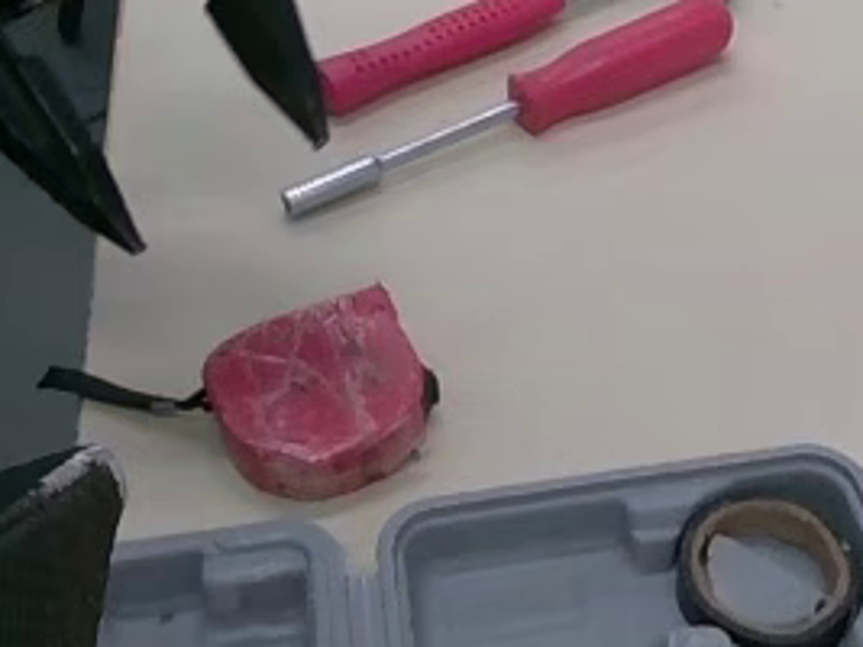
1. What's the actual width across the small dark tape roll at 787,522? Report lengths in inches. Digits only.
1.7
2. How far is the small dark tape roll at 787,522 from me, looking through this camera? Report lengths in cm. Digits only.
30.1
